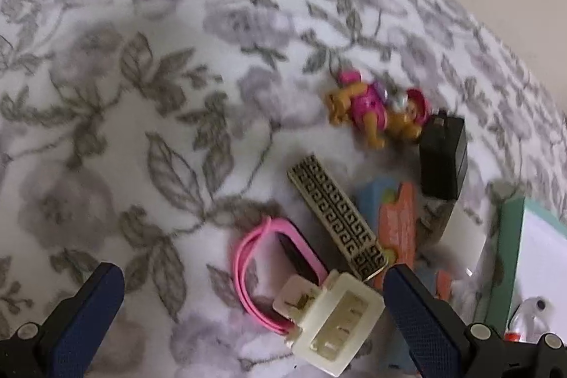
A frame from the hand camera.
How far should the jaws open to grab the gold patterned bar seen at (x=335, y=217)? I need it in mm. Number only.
21
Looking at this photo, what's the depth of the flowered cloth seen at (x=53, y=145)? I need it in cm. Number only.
17.2
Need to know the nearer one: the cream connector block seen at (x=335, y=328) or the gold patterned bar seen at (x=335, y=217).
cream connector block
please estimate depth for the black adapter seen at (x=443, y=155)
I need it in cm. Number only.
16.5
